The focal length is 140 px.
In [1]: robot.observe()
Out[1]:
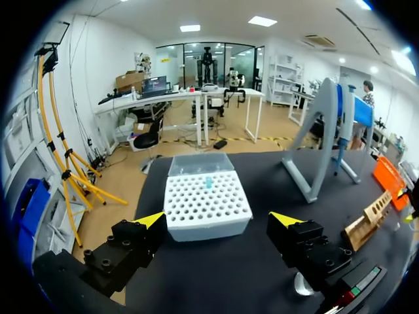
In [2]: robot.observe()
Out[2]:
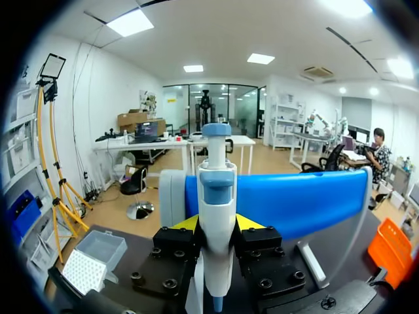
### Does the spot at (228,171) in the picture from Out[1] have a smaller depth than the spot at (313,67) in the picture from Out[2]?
Yes.

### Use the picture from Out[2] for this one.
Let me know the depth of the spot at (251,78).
Approximately 455.5 cm.

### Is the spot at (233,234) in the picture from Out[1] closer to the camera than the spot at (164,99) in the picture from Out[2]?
Yes.

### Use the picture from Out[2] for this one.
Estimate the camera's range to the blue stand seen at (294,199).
Approximately 11.0 cm.

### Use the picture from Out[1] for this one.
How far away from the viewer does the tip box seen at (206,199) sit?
Approximately 21.0 cm.

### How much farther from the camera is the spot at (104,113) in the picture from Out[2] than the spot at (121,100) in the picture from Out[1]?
59.3 cm.

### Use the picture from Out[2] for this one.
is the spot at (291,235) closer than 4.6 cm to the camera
No.

